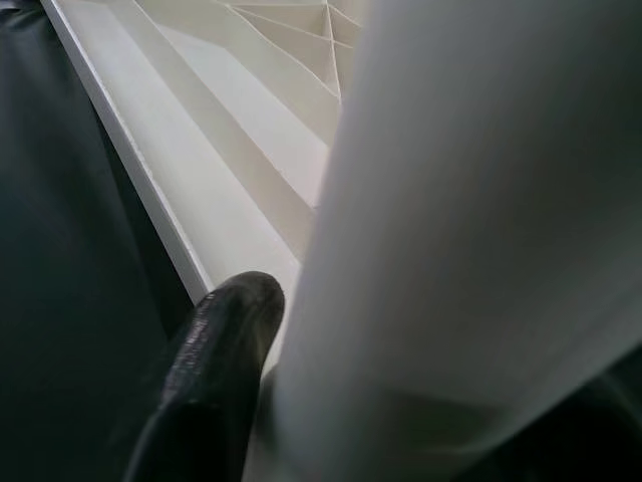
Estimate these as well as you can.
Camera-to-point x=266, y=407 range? 0.074 m
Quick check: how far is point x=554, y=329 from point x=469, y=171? 0.040 m
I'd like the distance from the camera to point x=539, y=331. 0.087 m
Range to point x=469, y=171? 0.084 m
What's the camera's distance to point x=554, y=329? 0.088 m
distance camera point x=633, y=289 0.089 m
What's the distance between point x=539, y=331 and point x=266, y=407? 0.060 m
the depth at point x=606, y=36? 0.072 m
